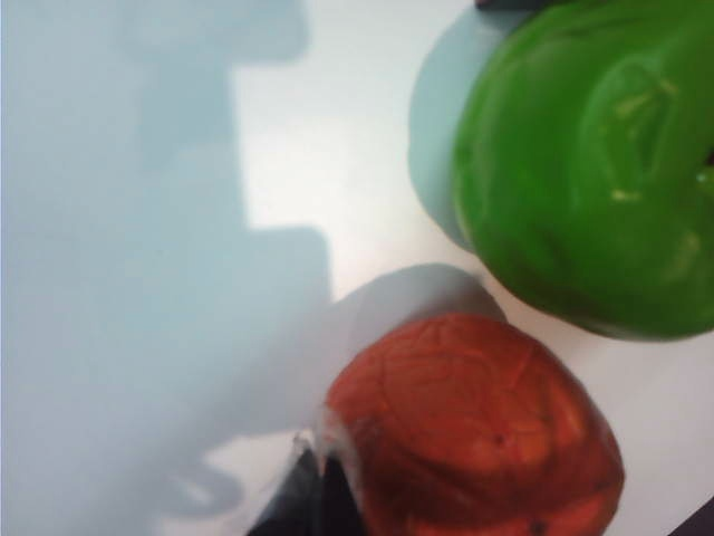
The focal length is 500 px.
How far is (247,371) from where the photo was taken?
0.152m

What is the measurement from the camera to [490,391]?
11.3 cm

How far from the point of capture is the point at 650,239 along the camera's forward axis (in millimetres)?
88

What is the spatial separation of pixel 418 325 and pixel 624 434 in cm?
11.2

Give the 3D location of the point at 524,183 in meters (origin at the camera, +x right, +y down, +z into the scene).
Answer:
(0.029, -0.016, 0.094)

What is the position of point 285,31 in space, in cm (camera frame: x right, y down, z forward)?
(-2.1, -6.0, 12.9)

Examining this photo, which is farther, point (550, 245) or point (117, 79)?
point (117, 79)

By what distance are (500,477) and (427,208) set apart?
0.077 meters

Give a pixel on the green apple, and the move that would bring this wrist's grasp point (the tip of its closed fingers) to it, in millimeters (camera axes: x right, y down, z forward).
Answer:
(590, 168), offset (47, -55, -9)

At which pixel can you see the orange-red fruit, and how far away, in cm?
(475, 430), 10.8 cm

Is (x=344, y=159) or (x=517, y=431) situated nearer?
(x=517, y=431)

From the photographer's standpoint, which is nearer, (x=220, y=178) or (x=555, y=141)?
(x=555, y=141)

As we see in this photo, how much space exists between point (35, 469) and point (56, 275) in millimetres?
59

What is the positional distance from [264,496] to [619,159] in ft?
0.469

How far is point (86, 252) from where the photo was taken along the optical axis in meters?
0.133

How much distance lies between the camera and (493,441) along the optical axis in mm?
107

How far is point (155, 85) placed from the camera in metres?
0.126

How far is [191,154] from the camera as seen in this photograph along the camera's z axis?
13.2 centimetres

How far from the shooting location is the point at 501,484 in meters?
0.104
